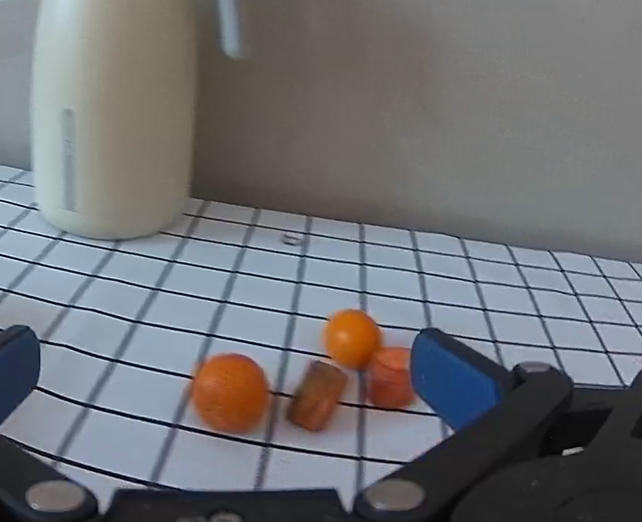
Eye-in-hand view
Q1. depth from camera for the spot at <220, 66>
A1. 19.5 inches

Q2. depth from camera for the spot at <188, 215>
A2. 19.5 inches

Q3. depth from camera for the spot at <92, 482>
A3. 9.4 inches

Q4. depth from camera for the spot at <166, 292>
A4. 15.3 inches

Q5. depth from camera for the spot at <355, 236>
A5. 20.0 inches

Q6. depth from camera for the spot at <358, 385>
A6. 13.3 inches

